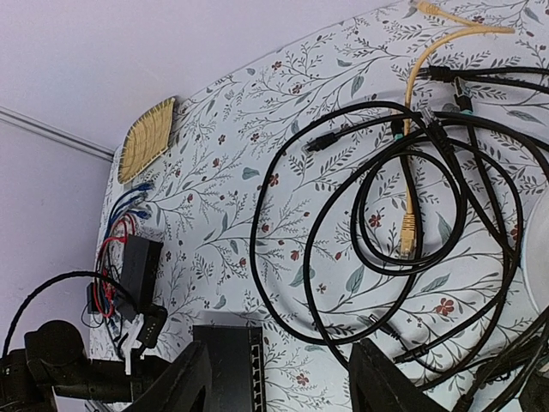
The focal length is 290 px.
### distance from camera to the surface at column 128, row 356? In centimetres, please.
approx. 29.2 cm

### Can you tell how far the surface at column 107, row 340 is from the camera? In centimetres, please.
approx. 55.7 cm

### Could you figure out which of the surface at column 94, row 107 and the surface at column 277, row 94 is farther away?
the surface at column 94, row 107

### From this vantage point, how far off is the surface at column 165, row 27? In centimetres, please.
approx. 38.4 cm

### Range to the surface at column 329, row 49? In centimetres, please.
approx. 36.4 cm

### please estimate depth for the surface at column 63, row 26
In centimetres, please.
approx. 34.0 cm

